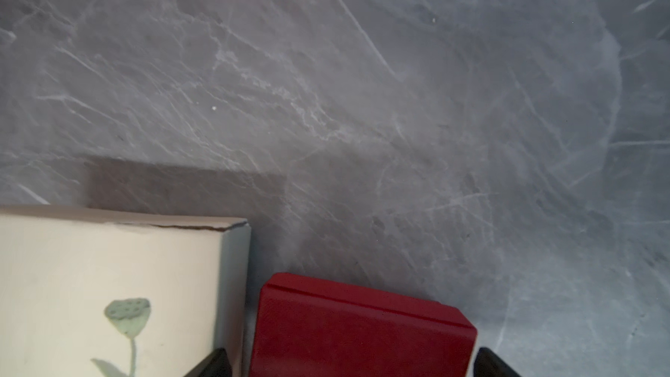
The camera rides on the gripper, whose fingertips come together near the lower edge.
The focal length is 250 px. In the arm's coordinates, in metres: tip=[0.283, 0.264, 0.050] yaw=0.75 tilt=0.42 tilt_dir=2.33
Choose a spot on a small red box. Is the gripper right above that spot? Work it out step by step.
Small red box: pixel (357, 349)
Where the gripper would land: (352, 362)
Gap right in the picture ~ 0.001 m
Gap up in the picture ~ 0.006 m
Picture right, in the arm's axes = (cos(yaw), sin(yaw)) = (cos(0.75), sin(0.75)) = (0.732, 0.682)
Picture up, in the arm's axes = (-sin(yaw), cos(yaw)) = (-0.682, 0.732)
Move = gap right * picture right + gap up * picture up = 0.001 * (0.732, 0.682) + 0.006 * (-0.682, 0.732) = (-0.003, 0.005) m
New position = tip + move = (0.283, 0.264) + (-0.003, 0.005) = (0.280, 0.269) m
Distance to move = sqrt((-0.003)**2 + 0.005**2) = 0.006 m
Lined up (within 0.02 m)? 0.006 < 0.02, so yes
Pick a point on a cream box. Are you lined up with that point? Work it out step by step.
Cream box: pixel (97, 310)
Where the gripper would land: (352, 362)
Gap right in the picture ~ -0.093 m
Gap up in the picture ~ 0.019 m
Picture right, in the arm's axes = (cos(yaw), sin(yaw)) = (cos(0.75), sin(0.75)) = (0.732, 0.682)
Picture up, in the arm's axes = (-sin(yaw), cos(yaw)) = (-0.682, 0.732)
Move = gap right * picture right + gap up * picture up = -0.093 * (0.732, 0.682) + 0.019 * (-0.682, 0.732) = (-0.081, -0.050) m
New position = tip + move = (0.283, 0.264) + (-0.081, -0.050) = (0.202, 0.214) m
Distance to move = sqrt((-0.081)**2 + (-0.050)**2) = 0.095 m
Lined up (within 0.02 m)? 0.095 >= 0.02, so no
